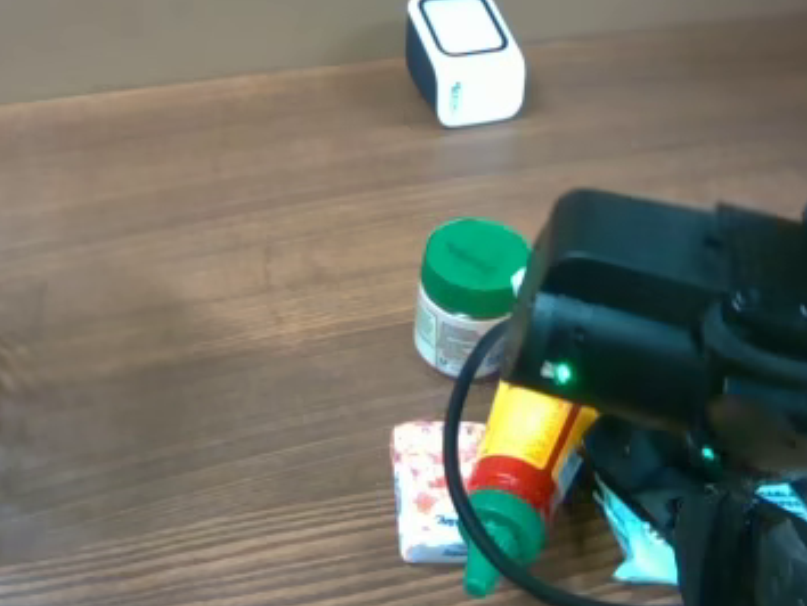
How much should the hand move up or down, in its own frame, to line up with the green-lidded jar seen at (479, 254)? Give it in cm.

down: 12.2

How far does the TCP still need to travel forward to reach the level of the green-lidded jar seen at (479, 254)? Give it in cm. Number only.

33.4

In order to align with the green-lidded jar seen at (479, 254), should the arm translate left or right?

right

